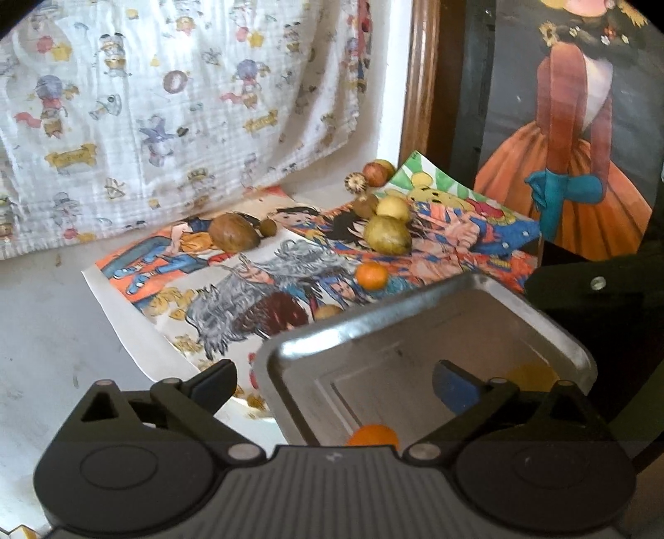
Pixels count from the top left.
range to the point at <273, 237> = 43.6 centimetres
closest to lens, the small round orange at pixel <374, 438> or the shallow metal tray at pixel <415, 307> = the small round orange
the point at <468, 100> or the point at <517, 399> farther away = the point at <468, 100>
